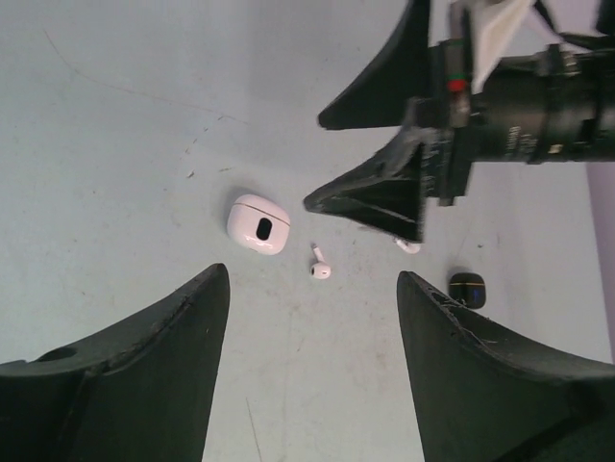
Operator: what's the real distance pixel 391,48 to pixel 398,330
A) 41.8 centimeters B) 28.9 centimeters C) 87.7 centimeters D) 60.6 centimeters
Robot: B)
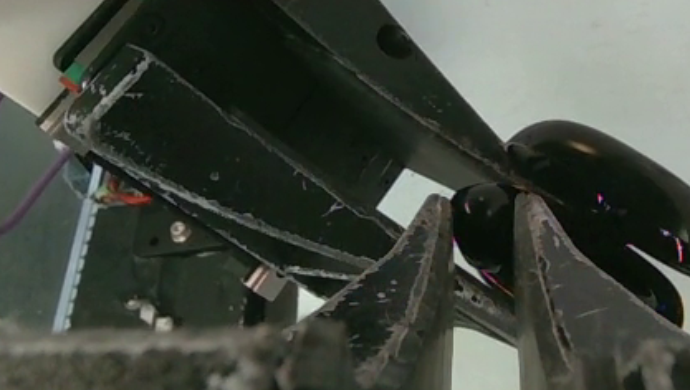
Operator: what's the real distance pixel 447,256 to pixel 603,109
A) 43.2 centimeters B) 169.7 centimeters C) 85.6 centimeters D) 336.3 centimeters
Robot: A)
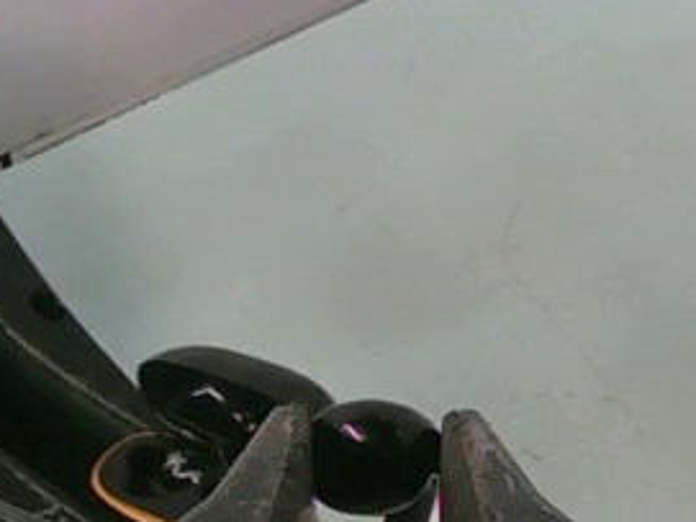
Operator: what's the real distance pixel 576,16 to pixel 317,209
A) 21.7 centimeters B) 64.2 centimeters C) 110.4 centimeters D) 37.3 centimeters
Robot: A)
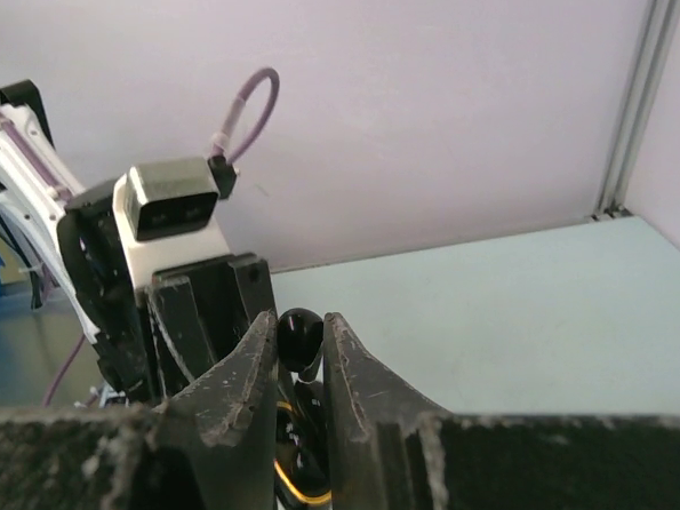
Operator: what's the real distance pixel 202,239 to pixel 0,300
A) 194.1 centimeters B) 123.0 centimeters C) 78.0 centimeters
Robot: C)
